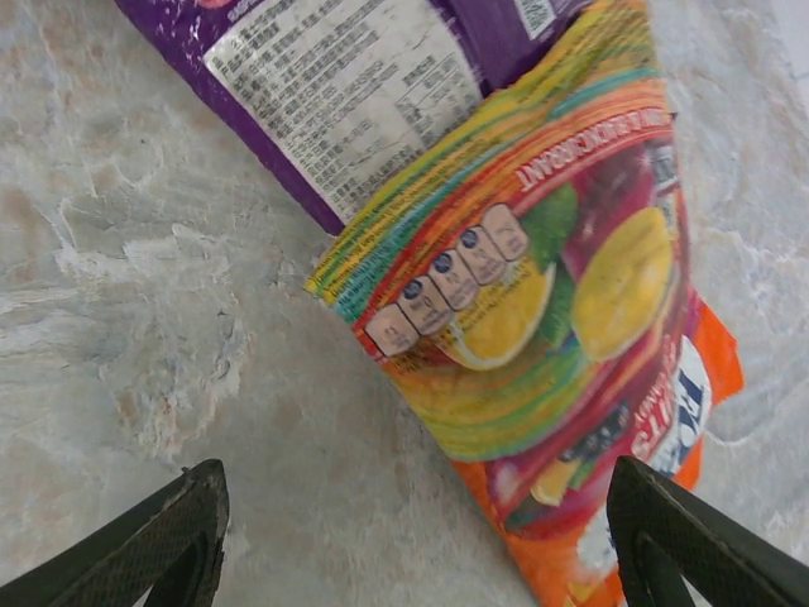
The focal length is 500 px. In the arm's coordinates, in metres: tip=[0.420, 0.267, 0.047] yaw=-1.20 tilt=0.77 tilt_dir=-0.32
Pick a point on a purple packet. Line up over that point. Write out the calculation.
Purple packet: at (367, 76)
Where the gripper would land: (340, 452)
Gap right in the image ~ -0.008 m, ignoring height (the point only appears right of the landing spot because of the viewpoint)
Gap up in the image ~ 0.086 m
Image right, in the arm's axes = (cos(yaw), sin(yaw)) = (cos(-1.20), sin(-1.20)) = (0.362, -0.932)
Image up, in the arm's axes = (-sin(yaw), cos(yaw)) = (0.932, 0.362)
Move = gap right * image right + gap up * image up = -0.008 * (0.362, -0.932) + 0.086 * (0.932, 0.362) = (0.077, 0.039) m
Goal = tip + move = (0.420, 0.267) + (0.077, 0.039) = (0.497, 0.306) m
Length of the move = sqrt(0.077**2 + 0.039**2) = 0.086 m
Lined up before moving (within 0.02 m)? 0.086 >= 0.02, so no
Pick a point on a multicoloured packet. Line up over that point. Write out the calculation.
Multicoloured packet: at (531, 291)
Where the gripper would land: (340, 452)
Gap right in the image ~ 0.027 m
Gap up in the image ~ 0.039 m
Image right, in the arm's axes = (cos(yaw), sin(yaw)) = (cos(-1.20), sin(-1.20)) = (0.362, -0.932)
Image up, in the arm's axes = (-sin(yaw), cos(yaw)) = (0.932, 0.362)
Move = gap right * image right + gap up * image up = 0.027 * (0.362, -0.932) + 0.039 * (0.932, 0.362) = (0.046, -0.011) m
Goal = tip + move = (0.420, 0.267) + (0.046, -0.011) = (0.466, 0.256) m
Length of the move = sqrt(0.046**2 + (-0.011)**2) = 0.047 m
Lined up before moving (within 0.02 m)? 0.047 >= 0.02, so no
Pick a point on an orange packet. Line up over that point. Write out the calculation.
Orange packet: at (702, 380)
Where the gripper would land: (340, 452)
Gap right in the image ~ 0.145 m
Gap up in the image ~ 0.014 m
Image right, in the arm's axes = (cos(yaw), sin(yaw)) = (cos(-1.20), sin(-1.20)) = (0.362, -0.932)
Image up, in the arm's axes = (-sin(yaw), cos(yaw)) = (0.932, 0.362)
Move = gap right * image right + gap up * image up = 0.145 * (0.362, -0.932) + 0.014 * (0.932, 0.362) = (0.066, -0.130) m
Goal = tip + move = (0.420, 0.267) + (0.066, -0.130) = (0.486, 0.137) m
Length of the move = sqrt(0.066**2 + (-0.130)**2) = 0.146 m
Lined up before moving (within 0.02 m)? 0.146 >= 0.02, so no
